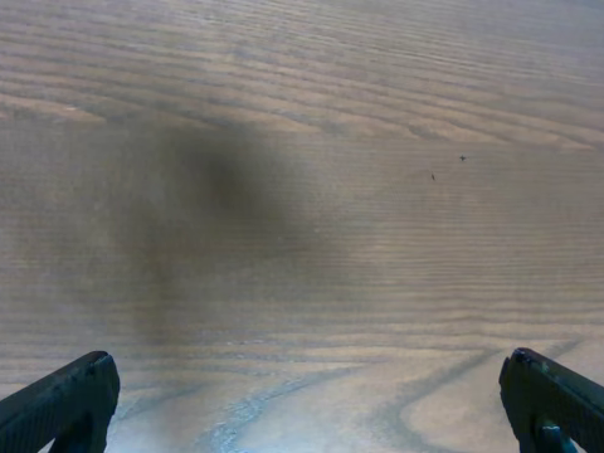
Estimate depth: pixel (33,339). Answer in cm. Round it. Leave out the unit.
24
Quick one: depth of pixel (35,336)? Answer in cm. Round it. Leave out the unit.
24
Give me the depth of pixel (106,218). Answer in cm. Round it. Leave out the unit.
27
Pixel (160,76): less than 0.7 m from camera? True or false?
True.
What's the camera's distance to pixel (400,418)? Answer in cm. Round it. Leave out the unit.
28
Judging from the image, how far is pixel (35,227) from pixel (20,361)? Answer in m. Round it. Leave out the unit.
0.08
